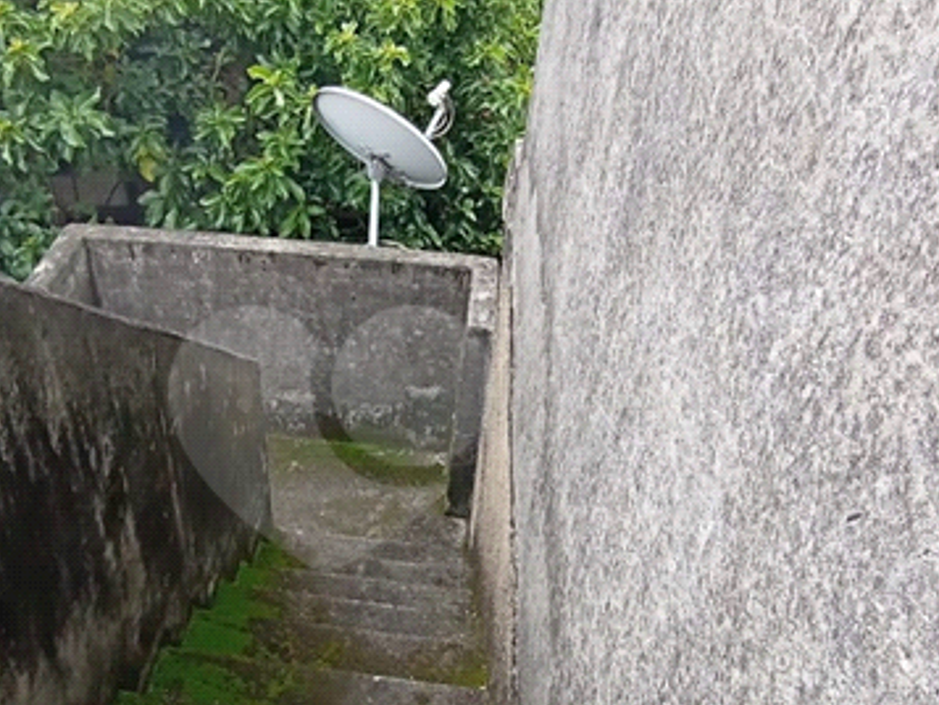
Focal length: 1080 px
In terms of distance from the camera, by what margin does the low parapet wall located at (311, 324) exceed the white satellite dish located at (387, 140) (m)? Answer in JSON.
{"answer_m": 0.97}
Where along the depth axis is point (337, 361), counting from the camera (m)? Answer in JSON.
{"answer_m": 4.96}
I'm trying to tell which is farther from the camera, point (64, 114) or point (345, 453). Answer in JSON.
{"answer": "point (345, 453)"}
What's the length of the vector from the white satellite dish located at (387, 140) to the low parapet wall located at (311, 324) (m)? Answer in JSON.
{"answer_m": 1.15}
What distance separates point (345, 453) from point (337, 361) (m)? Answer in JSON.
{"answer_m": 0.47}
